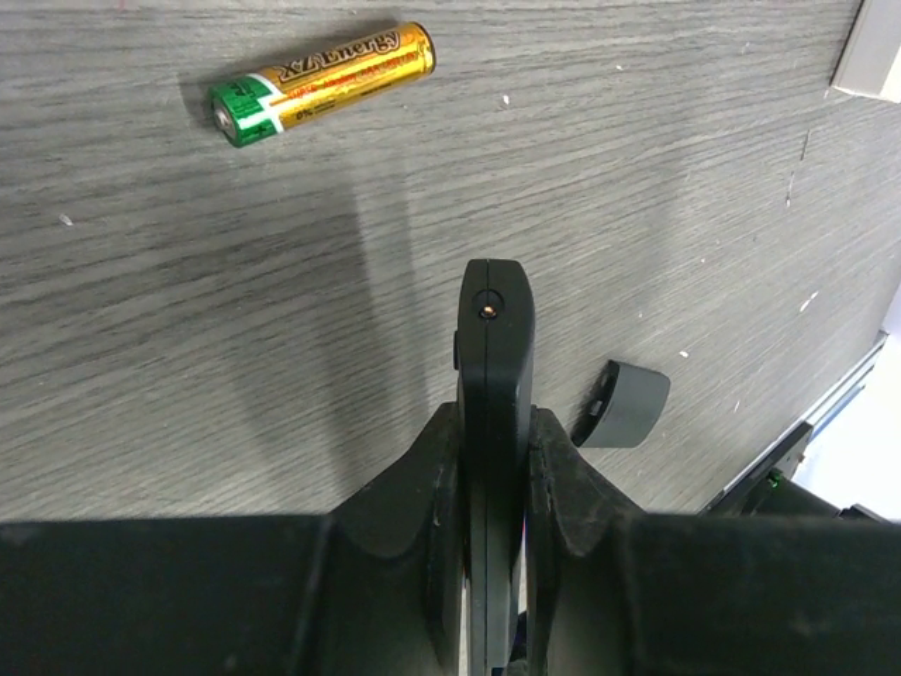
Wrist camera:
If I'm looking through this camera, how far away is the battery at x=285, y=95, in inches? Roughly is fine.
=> 4 in.
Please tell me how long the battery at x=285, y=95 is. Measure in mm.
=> 43 mm.
